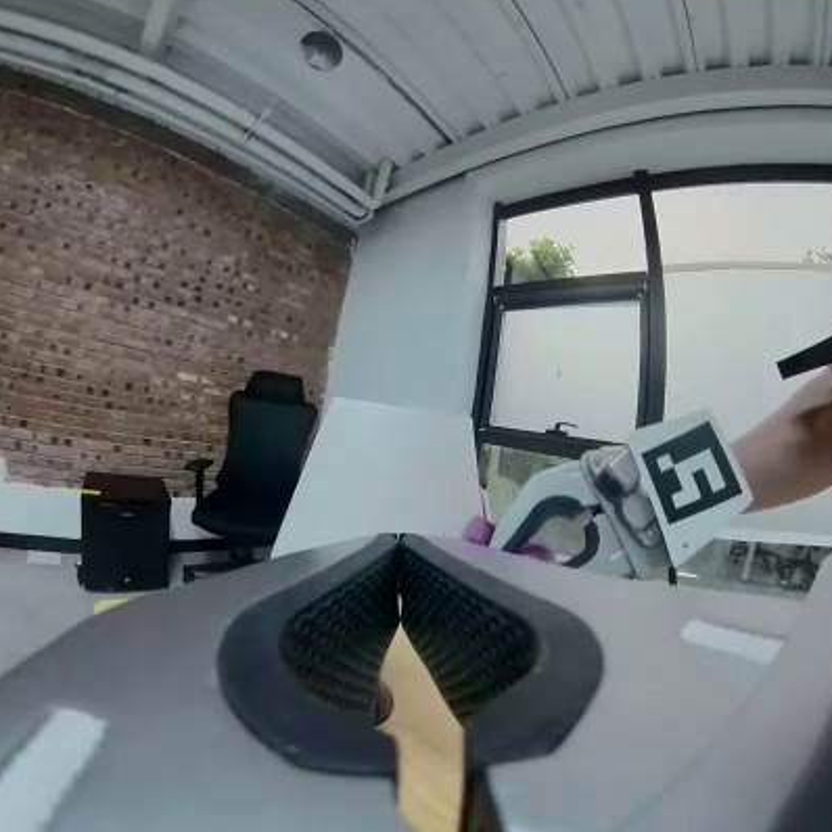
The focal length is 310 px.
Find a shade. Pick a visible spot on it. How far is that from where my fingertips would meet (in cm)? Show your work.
Where the fingertips would meet: at (414, 523), depth ≈ 11.0 cm
Shade: at (362, 473), depth ≈ 24.1 cm
Ahead = object depth - fingertip depth = 24.1 - 11.0 = 13.1 cm
Right of the fingertips ≈ -3.2 cm
Down from the fingertips ≈ 2.2 cm
Distance = √(ahead² + right² + down²) = √(13.1² + (-3.2)² + 2.2²) = 13.7 cm
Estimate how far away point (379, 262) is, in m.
2.30
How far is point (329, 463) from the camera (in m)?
0.25
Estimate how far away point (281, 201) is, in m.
2.04
